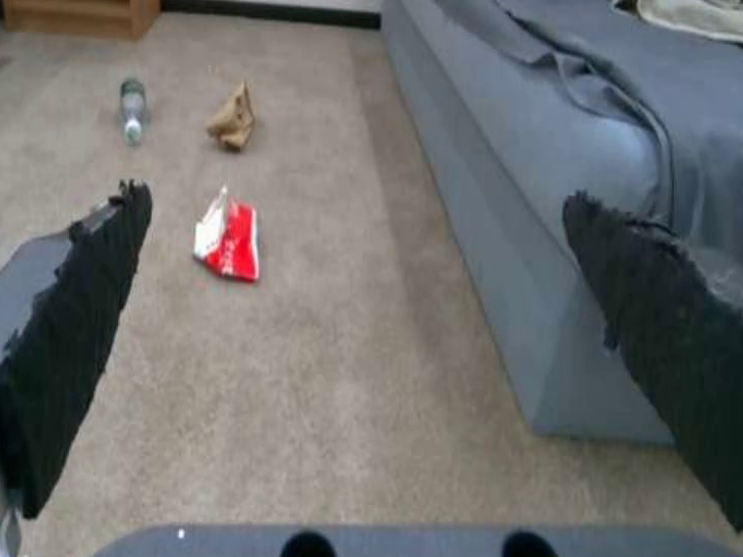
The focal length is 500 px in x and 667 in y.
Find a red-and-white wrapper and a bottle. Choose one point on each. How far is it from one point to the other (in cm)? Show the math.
Red-and-white wrapper: at (227, 232), depth: about 82.0 cm
Bottle: at (131, 90), depth: about 111.6 cm
Offset in the image plane: about 35.3 cm
Depth offset = 111.6 - 82.0 = 29.6 cm
Straight-line distance = sqrt(offset in the image plane^2 + depth offset^2) = sqrt(35.3^2 + 29.6^2) = 46.1 cm
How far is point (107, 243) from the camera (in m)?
0.09
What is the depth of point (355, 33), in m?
1.85
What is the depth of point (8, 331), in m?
0.07
